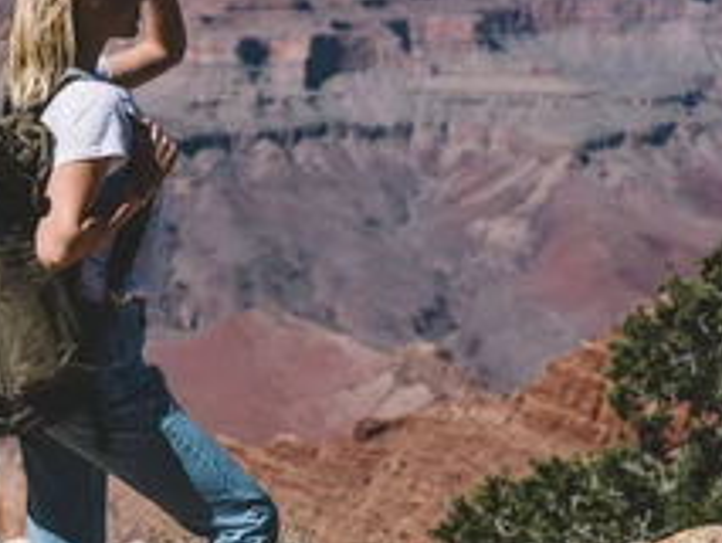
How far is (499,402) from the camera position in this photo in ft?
81.2

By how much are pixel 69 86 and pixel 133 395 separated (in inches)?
31.0

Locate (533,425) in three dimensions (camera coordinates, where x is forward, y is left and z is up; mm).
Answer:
(23002, -2797, -2580)

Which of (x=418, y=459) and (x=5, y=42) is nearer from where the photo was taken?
(x=5, y=42)

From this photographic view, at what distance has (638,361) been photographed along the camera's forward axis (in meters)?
12.9

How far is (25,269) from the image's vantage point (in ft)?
9.83

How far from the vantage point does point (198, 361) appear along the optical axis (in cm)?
5452

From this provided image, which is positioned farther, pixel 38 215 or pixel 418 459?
pixel 418 459

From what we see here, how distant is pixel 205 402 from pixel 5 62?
49.0 metres

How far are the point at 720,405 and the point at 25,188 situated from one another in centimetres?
1039

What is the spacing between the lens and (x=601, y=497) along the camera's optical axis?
1207 cm

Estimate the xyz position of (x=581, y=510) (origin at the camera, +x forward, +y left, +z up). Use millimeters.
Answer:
(12116, -1866, -2089)

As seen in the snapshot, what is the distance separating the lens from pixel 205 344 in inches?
2184

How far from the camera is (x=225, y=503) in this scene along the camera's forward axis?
3507mm

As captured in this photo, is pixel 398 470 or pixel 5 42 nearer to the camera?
pixel 5 42

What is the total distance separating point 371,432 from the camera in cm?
2454

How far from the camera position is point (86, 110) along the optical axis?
9.83ft

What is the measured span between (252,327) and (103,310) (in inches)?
2078

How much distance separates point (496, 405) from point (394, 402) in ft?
62.4

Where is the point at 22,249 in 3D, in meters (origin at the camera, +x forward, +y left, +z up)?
(3.02, 0.81, 0.05)

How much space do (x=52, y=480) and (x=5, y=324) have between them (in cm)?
63
